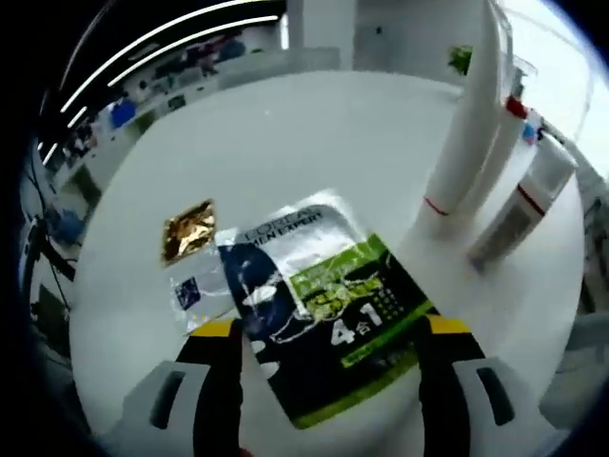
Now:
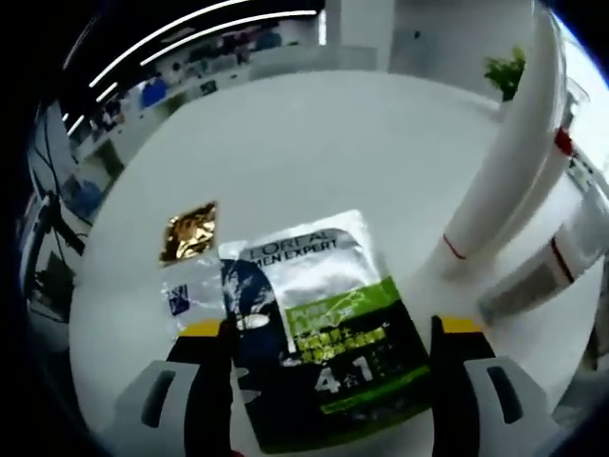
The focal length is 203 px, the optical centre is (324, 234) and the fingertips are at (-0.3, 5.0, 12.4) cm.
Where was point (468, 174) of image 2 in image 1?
[436, 150]
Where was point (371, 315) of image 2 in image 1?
[366, 268]
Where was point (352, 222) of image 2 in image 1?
[331, 197]
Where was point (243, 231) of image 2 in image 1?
[236, 219]
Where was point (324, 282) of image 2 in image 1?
[318, 247]
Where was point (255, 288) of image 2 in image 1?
[257, 265]
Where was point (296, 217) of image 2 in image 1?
[281, 201]
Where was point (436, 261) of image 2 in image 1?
[422, 221]
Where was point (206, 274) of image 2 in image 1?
[212, 264]
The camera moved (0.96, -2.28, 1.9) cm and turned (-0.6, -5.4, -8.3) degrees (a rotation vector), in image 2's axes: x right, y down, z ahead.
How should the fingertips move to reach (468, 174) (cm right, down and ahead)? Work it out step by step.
Match in image 1: (436, 150)
Lens distortion: too large to triangulate
Depth ≈ 21.2 cm
Right of the camera ≈ 19.4 cm
Down from the camera ≈ -8.0 cm
Offset = (right, down, depth) − fingertips = (19.4, -8.0, 21.2) − (-0.3, 5.0, 12.4) = (19.7, -13.0, 8.8) cm
Would the fingertips close on that exact spot? no
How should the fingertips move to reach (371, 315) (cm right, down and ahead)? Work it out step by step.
Match in image 1: (366, 268)
Lens distortion: too large to triangulate
Depth ≈ 11.7 cm
Right of the camera ≈ 3.0 cm
Down from the camera ≈ 5.1 cm
Offset = (right, down, depth) − fingertips = (3.0, 5.1, 11.7) − (-0.3, 5.0, 12.4) = (3.3, 0.1, -0.7) cm
Would the fingertips close on that exact spot? maybe
